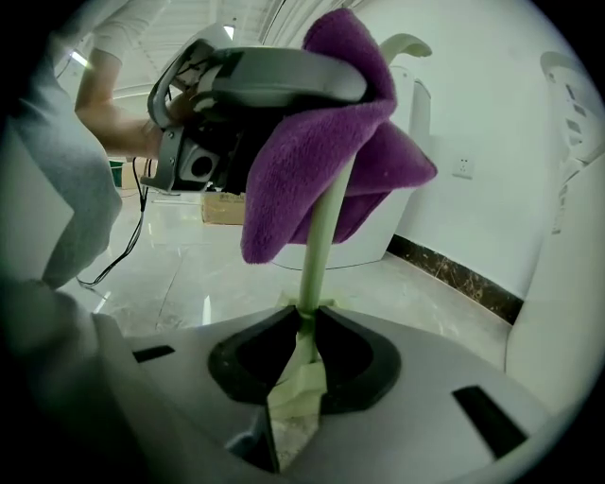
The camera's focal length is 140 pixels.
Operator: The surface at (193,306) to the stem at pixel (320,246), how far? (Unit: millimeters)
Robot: Roughly 253 millimeters
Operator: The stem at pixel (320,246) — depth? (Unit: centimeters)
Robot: Roughly 7.3 centimeters
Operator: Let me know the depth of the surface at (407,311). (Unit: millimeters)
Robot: Roughly 268 millimeters
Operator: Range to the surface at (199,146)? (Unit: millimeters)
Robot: Roughly 93 millimeters
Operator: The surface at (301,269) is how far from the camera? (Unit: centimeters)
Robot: Roughly 37.0 centimeters
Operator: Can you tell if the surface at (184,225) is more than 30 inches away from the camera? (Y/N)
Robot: N
